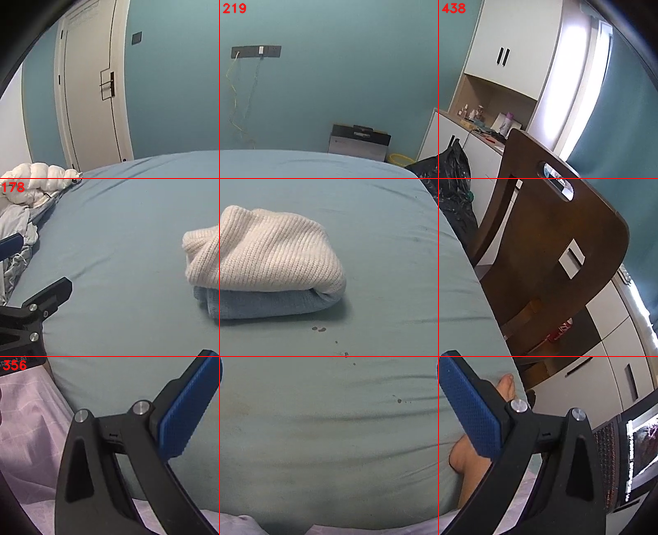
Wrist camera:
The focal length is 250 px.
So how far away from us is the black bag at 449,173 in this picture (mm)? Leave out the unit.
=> 1258
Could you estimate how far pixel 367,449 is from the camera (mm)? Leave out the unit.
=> 334
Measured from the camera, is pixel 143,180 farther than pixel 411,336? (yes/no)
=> Yes
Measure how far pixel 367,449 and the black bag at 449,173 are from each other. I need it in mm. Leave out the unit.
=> 1391
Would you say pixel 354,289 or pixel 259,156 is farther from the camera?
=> pixel 259,156
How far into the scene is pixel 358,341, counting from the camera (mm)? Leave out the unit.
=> 470
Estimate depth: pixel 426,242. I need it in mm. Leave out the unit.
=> 727
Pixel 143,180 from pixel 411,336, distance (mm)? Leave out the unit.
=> 1031
